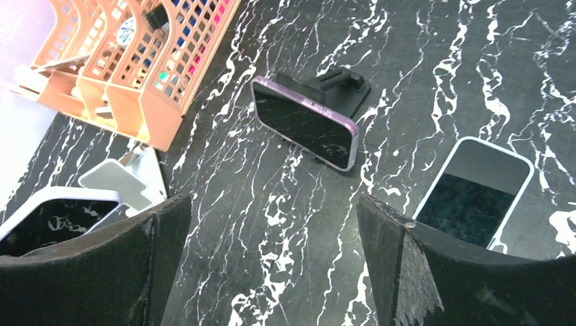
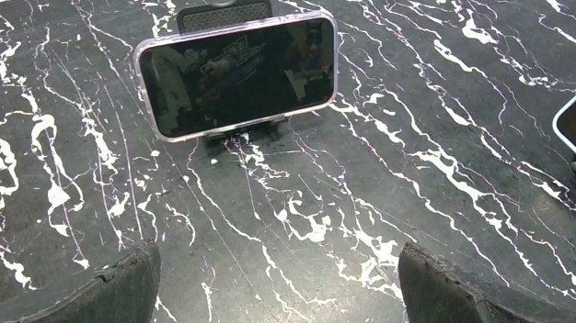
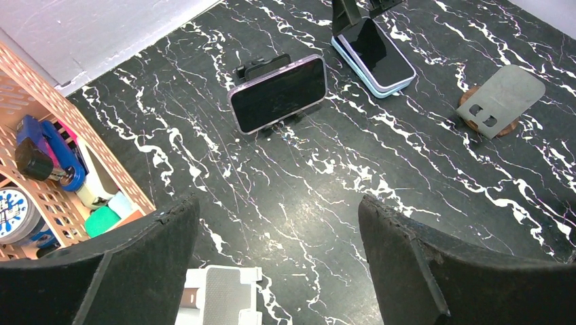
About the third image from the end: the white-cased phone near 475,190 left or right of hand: Right
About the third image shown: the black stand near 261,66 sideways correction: Left 2.6 cm
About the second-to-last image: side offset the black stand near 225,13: Left 4.0 cm
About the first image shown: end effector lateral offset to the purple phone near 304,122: Right 2.9 cm
